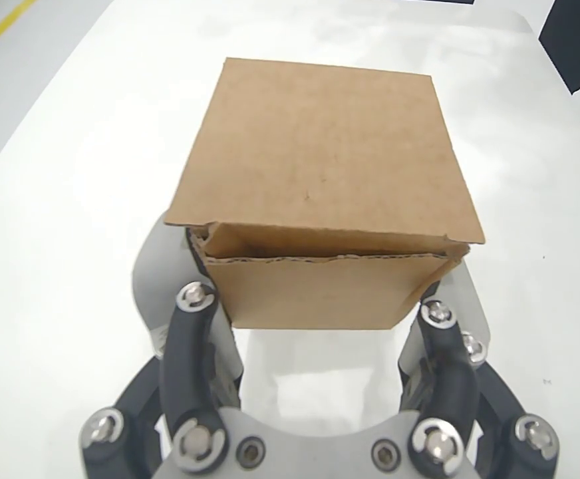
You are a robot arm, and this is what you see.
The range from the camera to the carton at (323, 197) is 3 in.
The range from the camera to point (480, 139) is 11 in.
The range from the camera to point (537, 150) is 11 in.
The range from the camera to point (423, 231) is 3 in.
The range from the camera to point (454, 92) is 13 in.
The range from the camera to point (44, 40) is 66 in.
